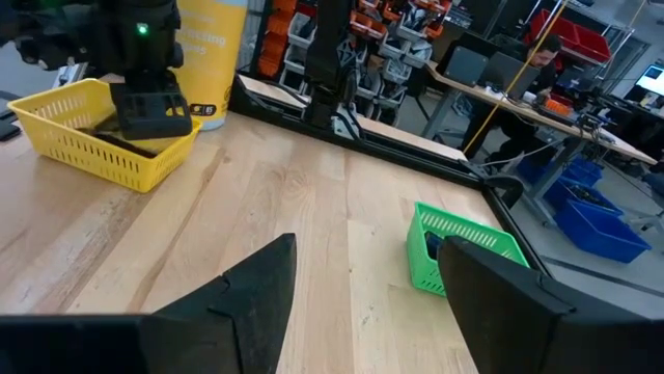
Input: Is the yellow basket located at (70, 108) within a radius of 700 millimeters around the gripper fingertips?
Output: yes
